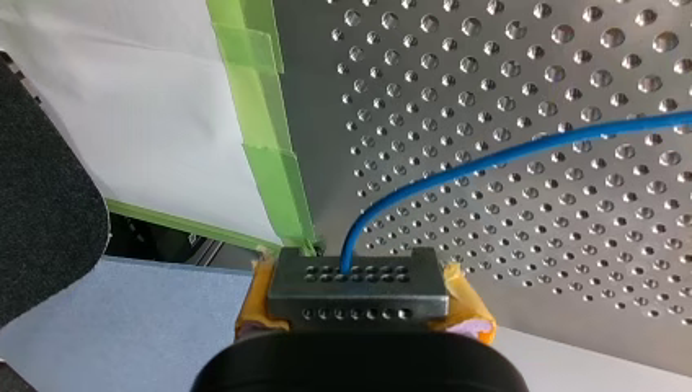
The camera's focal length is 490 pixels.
From where the camera stands, is the surface at (98,43) or the surface at (338,31) closer? the surface at (338,31)
Say the depth of the green tape near (270,138). Say it as you would aloud. three hundred forty-three millimetres
The green tape near (270,138) to the surface at (211,62), how far? Say it as you would aloud. sixty-two millimetres
Of the surface at (84,320) and the surface at (503,79), which lies nearer to the camera? the surface at (503,79)
